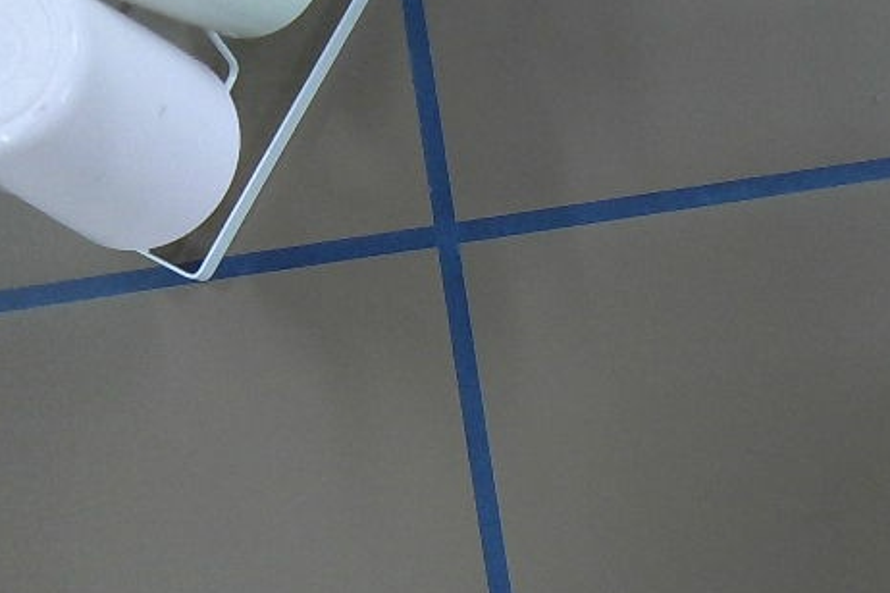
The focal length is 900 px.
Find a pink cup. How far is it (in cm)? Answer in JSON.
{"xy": [103, 126], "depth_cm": 26.0}
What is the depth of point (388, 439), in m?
0.407
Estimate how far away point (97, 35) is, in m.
0.254
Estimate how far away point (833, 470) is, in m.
0.410
